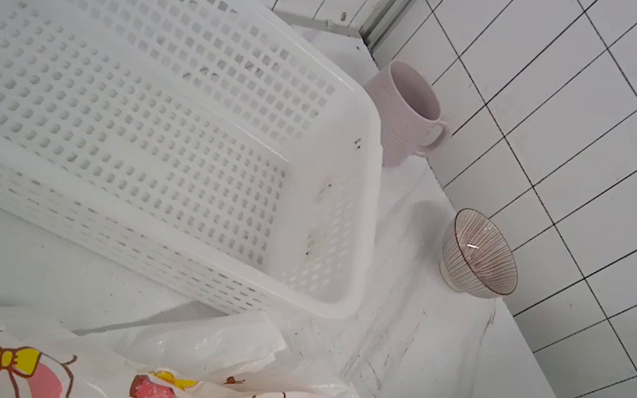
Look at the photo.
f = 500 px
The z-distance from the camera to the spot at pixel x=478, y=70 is 74.1 centimetres.
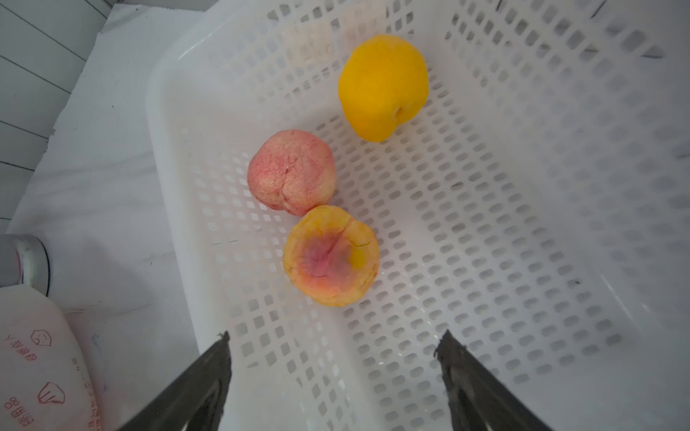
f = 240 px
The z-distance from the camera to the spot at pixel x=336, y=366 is 19.9 centimetres.
